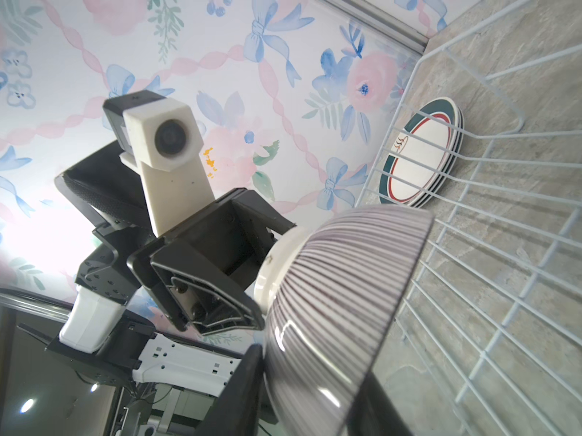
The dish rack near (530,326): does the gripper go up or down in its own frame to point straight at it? down
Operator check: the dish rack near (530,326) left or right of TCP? right
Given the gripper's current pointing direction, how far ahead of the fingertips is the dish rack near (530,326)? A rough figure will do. 0.07 metres
